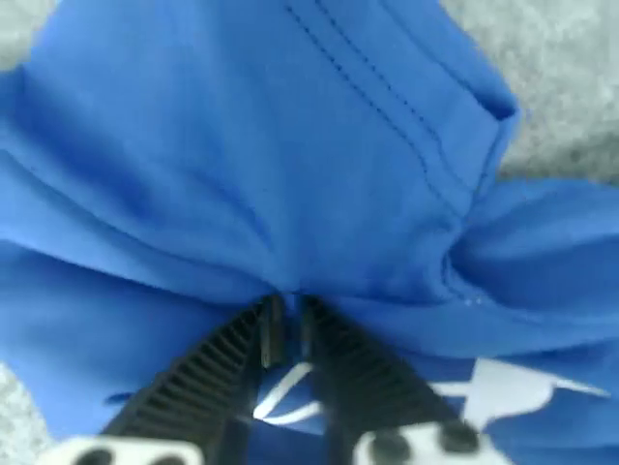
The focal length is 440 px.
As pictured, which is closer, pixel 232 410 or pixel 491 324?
pixel 232 410

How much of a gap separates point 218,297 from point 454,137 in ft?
0.241

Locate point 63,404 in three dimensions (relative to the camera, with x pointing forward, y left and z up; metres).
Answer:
(0.120, 0.067, -0.047)

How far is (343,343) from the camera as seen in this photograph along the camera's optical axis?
106 mm

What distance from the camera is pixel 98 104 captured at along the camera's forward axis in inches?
4.16

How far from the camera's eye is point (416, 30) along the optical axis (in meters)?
0.100

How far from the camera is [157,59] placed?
0.102 metres

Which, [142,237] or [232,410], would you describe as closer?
[232,410]

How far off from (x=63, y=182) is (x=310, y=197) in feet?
0.203

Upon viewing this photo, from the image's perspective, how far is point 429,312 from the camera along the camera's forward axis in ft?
0.376

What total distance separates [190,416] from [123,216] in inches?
2.14

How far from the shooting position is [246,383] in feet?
0.332

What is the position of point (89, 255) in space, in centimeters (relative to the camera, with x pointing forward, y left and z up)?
(11.3, 5.6, -0.6)

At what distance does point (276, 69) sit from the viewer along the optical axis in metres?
0.103

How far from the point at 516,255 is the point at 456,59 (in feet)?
0.167

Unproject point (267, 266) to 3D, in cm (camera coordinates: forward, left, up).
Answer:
(11.7, 1.1, -0.9)

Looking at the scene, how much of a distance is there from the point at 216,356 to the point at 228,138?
0.172 feet

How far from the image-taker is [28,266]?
114mm

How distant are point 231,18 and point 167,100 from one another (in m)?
0.024

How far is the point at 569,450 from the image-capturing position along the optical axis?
12.7 cm
